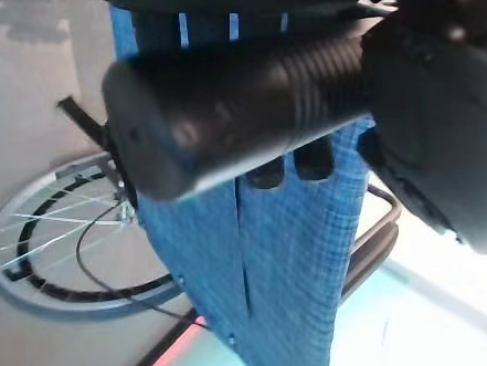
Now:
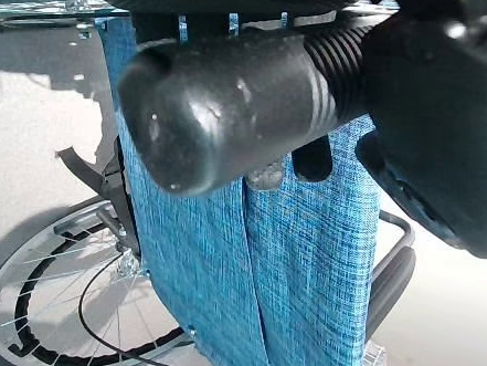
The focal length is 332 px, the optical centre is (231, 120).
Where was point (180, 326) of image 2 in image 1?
[171, 273]
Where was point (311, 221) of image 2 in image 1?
[299, 198]
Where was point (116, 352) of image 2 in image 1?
[109, 290]
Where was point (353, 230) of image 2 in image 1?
[338, 212]
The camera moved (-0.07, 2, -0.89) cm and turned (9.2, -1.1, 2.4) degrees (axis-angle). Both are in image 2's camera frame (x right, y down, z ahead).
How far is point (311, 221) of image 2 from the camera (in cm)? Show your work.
Match in image 1: (299, 198)
Lens distortion: small
Without the rotation = (299, 198) rotated by (-9.2, 1.1, -2.4) degrees = (314, 254)
Disparity in y = 254 - 221 = 33 px
Pixels from centre = 254 - 120 = 134 px
Depth = (focal length * move down - pixels from centre * move ahead) / disparity = (332 * 2 - 134 * (-0.89)) / 33 = (664 - (-119.26)) / 33 = 783.26 / 33 = 23.7 cm
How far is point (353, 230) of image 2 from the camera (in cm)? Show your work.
Match in image 1: (338, 212)
Lens distortion: small
Without the rotation = (338, 212) rotated by (-9.2, 1.1, -2.4) degrees = (357, 268)
Disparity in y = 268 - 230 = 38 px
Pixels from centre = 268 - 120 = 148 px
Depth = (focal length * move down - pixels from centre * move ahead) / disparity = (332 * 2 - 148 * (-0.89)) / 38 = (664 - (-131.72)) / 38 = 795.72 / 38 = 20.9 cm
